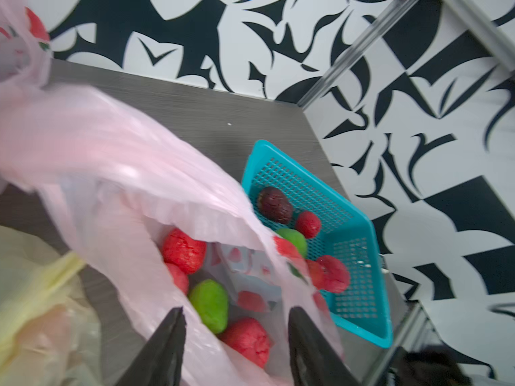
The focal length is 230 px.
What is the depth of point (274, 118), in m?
0.730
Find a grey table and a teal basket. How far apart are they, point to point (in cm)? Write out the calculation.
Grey table: at (183, 101), depth ≈ 54.9 cm
Teal basket: at (355, 265), depth ≈ 50.8 cm
Difference in the image plane ≈ 53.6 cm
Depth difference = 54.9 − 50.8 = 4.1 cm
Straight-line distance = √(difference in the image plane² + depth difference²) = √(53.6² + 4.1²) = 53.8 cm
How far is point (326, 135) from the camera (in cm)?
85.4
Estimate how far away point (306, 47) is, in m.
0.662
